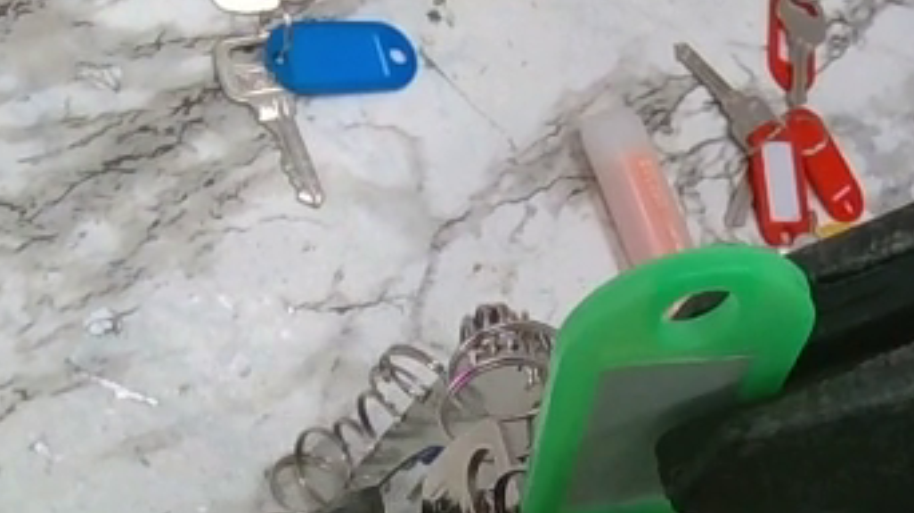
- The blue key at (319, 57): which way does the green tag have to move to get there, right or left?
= left
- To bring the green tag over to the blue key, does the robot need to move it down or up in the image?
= up
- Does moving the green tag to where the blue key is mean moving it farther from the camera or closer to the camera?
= farther
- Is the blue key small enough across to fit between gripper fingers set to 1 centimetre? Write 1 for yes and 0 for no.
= 0
